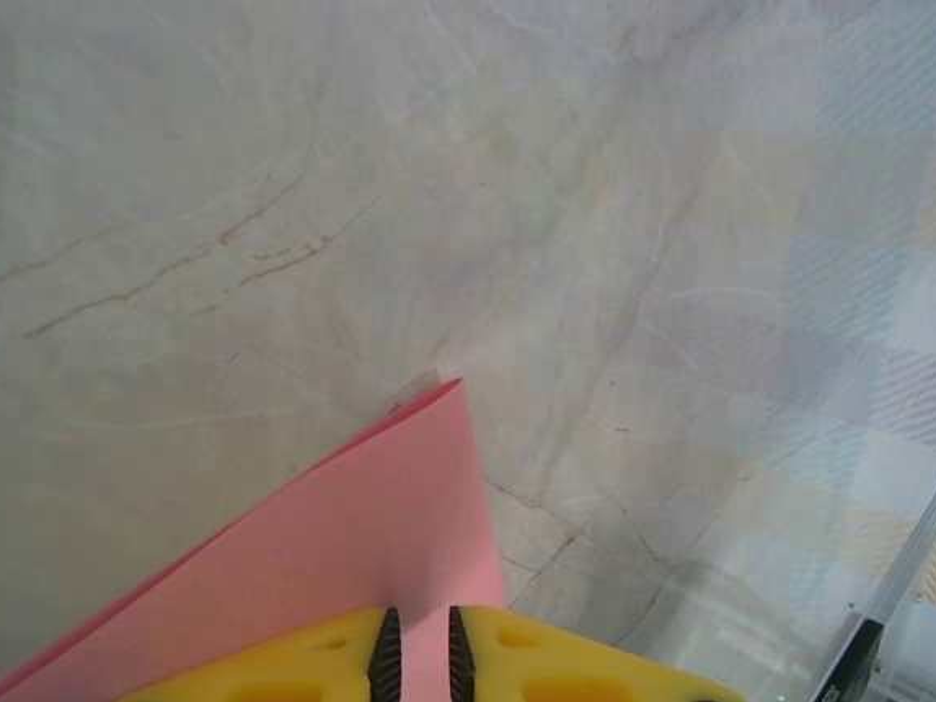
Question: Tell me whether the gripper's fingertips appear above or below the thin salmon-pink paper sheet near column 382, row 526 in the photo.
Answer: below

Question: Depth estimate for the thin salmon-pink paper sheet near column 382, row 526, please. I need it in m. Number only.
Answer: 0.086

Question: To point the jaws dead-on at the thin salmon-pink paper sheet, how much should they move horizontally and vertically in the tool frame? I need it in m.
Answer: left: 0.005, then up: 0.019

